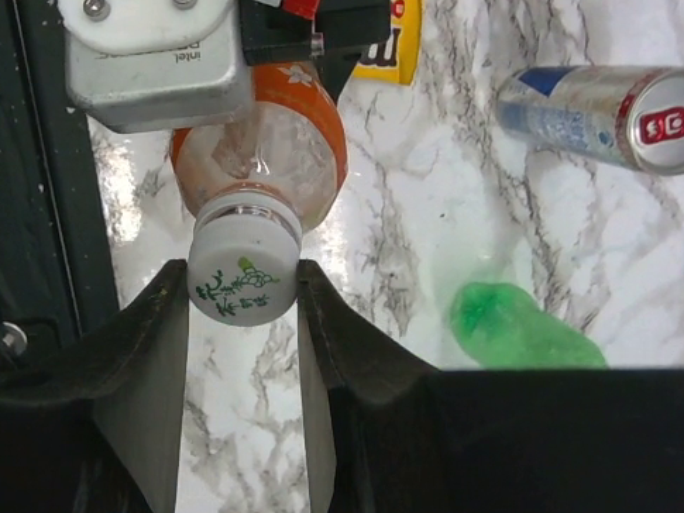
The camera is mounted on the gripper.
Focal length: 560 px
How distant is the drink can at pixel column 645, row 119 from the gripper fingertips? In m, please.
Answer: 0.220 m, roughly.
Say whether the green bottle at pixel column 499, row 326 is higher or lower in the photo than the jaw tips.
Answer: In the photo, the green bottle at pixel column 499, row 326 appears lower than the jaw tips.
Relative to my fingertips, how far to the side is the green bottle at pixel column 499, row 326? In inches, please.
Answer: 6.3 in to the right, more or less.
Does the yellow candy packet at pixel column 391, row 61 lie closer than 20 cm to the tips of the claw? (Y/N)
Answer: N.
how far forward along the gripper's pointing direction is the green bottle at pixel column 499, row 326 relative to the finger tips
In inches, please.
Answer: Roughly 3.4 in.
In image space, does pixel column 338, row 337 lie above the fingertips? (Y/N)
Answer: N.
